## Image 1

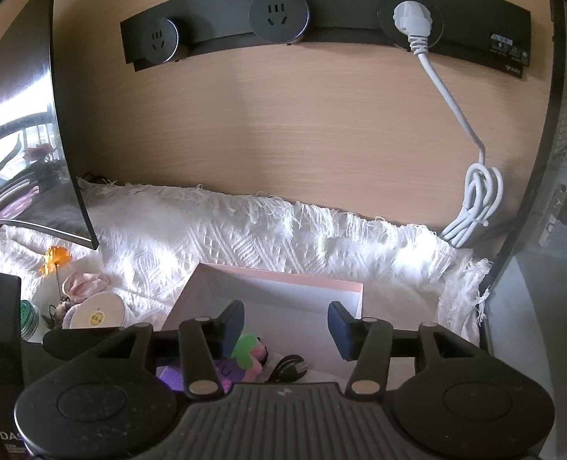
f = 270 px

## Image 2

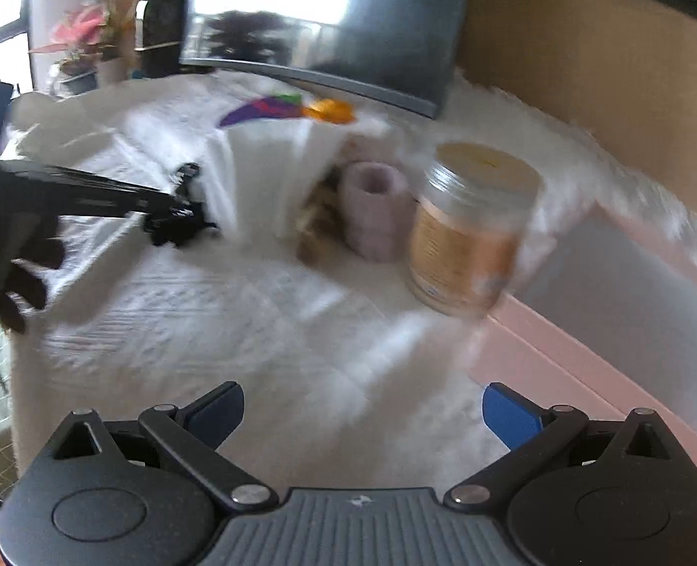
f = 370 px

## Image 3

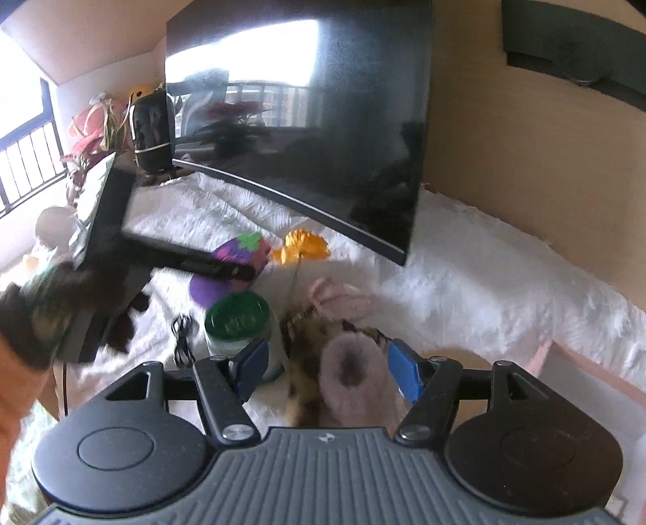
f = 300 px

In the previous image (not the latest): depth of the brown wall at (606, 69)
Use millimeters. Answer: Approximately 283 mm.
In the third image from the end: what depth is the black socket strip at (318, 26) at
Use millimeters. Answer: Approximately 223 mm.
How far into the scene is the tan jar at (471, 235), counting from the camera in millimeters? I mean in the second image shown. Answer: Approximately 225 mm.
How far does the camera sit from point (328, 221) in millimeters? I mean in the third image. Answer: Approximately 375 mm.
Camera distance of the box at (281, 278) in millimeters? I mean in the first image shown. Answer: Approximately 300 mm.
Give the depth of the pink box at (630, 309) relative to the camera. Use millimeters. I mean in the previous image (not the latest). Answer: Approximately 263 mm.
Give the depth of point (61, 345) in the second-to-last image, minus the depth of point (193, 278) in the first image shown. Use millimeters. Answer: -99 mm.
